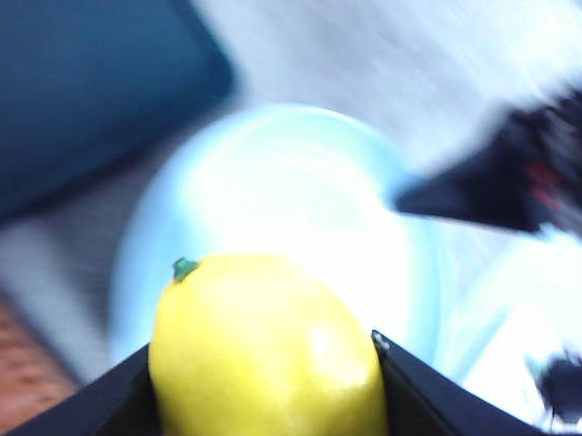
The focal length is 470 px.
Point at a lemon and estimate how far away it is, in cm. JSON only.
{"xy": [264, 365], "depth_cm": 9.3}
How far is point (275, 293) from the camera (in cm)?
10.2
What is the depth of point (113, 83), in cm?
32.8
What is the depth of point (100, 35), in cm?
33.1
